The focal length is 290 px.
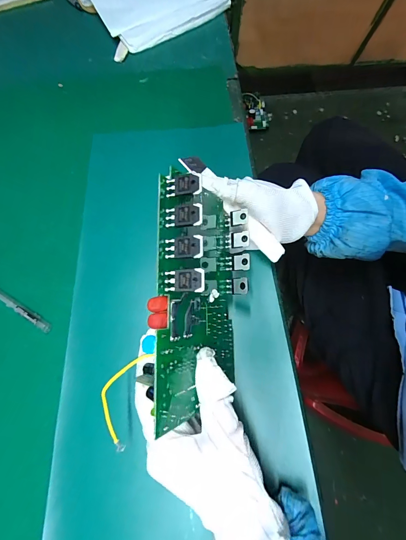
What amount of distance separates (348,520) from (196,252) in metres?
1.041

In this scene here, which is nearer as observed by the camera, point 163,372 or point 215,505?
point 163,372

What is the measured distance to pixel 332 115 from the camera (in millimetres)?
1024

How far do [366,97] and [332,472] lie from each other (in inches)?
51.28

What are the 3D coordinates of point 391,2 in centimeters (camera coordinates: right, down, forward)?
(52.6, -74.9, 71.7)

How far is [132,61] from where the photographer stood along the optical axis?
45.6cm

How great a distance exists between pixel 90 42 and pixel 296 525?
0.668 meters

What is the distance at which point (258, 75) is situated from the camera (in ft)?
3.180

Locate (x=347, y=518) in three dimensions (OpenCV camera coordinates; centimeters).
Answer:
(39.8, 67.0, 86.5)

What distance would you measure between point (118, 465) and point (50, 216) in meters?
0.287

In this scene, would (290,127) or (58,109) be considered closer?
(58,109)

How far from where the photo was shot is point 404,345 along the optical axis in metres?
0.380

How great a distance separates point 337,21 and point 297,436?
1.117 m

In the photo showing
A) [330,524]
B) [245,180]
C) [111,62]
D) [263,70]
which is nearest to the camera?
[245,180]

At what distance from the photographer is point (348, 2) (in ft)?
2.453

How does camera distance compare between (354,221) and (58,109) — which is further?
(58,109)

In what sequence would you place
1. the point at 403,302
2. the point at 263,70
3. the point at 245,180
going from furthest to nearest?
the point at 263,70 > the point at 403,302 > the point at 245,180

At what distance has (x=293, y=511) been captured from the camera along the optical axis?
9.47 inches

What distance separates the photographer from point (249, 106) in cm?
100.6

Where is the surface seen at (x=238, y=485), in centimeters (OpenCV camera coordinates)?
(2.5, 14.1, 21.1)

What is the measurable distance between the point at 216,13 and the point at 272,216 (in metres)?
0.454

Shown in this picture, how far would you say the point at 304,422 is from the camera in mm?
283

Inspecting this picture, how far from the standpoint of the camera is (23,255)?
36.2 cm
